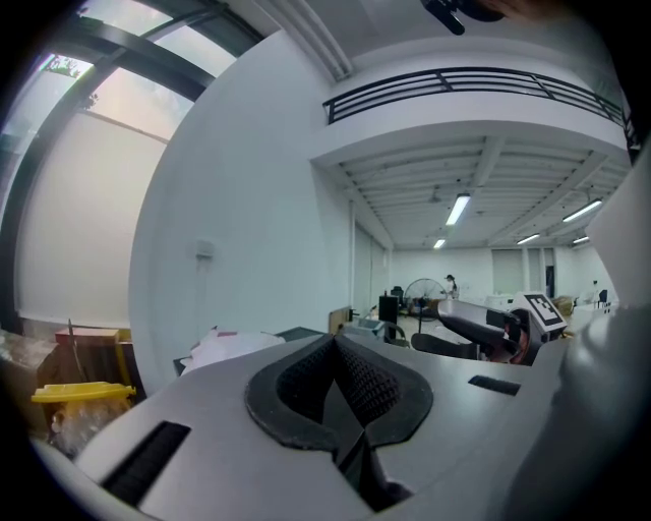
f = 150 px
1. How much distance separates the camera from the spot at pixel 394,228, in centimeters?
I'd estimate 435.1 centimeters.
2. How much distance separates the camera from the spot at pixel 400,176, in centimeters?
I'd estimate 206.4 centimeters.
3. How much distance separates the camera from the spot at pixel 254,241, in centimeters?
I'd estimate 101.9 centimeters.
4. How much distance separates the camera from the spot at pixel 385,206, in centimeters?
I'd estimate 306.8 centimeters.
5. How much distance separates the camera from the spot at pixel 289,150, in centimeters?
I'd estimate 128.2 centimeters.
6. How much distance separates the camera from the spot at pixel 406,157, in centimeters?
I'd estimate 165.1 centimeters.
